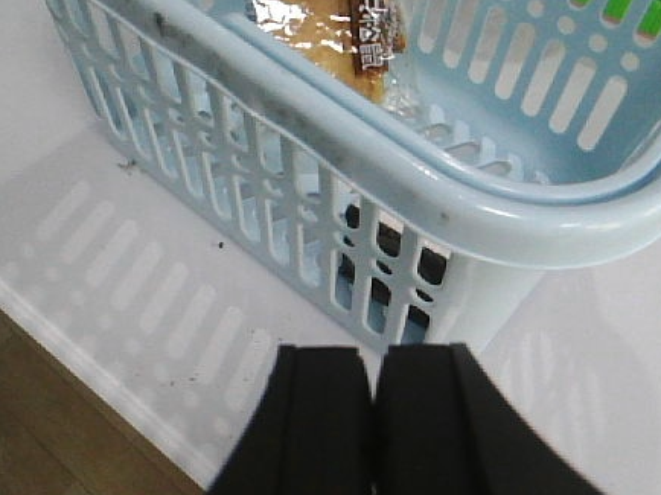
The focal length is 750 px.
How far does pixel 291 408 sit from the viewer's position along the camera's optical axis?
0.098 m

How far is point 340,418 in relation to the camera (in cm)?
9.5

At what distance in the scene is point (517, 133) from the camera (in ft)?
1.456

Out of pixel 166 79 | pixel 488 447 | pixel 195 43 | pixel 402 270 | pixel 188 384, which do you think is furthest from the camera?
pixel 188 384

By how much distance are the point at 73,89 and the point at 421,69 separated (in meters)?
0.213

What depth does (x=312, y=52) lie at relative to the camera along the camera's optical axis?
0.403 m

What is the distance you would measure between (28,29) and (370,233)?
320 mm

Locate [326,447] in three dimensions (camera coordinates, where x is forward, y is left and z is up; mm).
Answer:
(89, 0, -23)

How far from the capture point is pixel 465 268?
252 millimetres

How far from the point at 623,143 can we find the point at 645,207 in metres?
0.206

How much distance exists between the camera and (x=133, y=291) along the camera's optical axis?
386mm

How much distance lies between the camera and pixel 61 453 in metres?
1.110

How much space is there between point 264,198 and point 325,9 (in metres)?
0.134

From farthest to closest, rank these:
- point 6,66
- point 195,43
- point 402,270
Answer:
1. point 6,66
2. point 402,270
3. point 195,43

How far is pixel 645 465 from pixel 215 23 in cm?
28.1

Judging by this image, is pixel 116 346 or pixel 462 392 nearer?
pixel 462 392

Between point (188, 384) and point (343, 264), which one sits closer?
point (343, 264)

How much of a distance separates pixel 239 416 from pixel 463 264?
15.5 cm

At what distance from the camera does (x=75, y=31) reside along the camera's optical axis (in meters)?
0.340

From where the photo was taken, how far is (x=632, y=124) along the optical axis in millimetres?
380

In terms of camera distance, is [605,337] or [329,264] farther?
[605,337]

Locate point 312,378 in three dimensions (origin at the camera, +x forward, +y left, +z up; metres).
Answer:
(0.105, 0.002, -0.018)

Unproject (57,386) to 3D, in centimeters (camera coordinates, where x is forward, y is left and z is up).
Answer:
(116.1, 40.8, -20.5)
